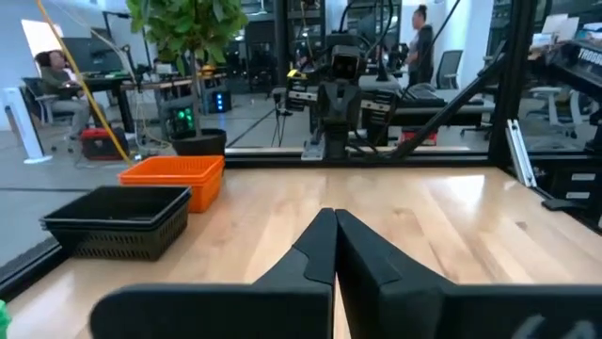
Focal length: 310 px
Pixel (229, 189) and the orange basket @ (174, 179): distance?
roughly 0.14 m
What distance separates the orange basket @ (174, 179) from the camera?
The orange basket @ (174, 179) sits about 0.50 m away.
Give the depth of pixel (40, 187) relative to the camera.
Close to 2.96 m.
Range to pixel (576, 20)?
About 3.47 m from the camera.
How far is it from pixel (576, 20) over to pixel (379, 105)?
Around 4.52 m, point to point.
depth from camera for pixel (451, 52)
Roughly 3.67 m from the viewpoint.
